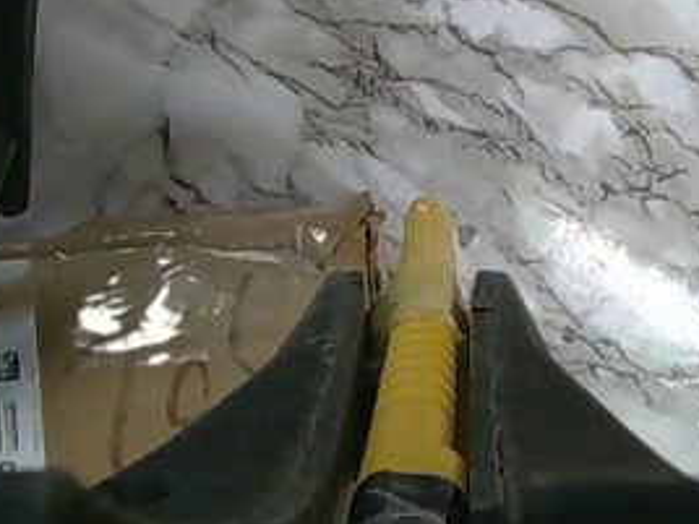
Input: What depth would a depth sensor at the camera report for the point at (110, 303), in millimetres?
Output: 229 mm
Input: What depth would a depth sensor at the camera report for the point at (301, 434), in millimetres?
Output: 93 mm
Input: What depth would a depth sensor at the camera report for the point at (369, 58), in millimetres?
Output: 296 mm
Input: What depth would a depth sensor at the camera report for the point at (575, 460), in millimetres?
Output: 83 mm
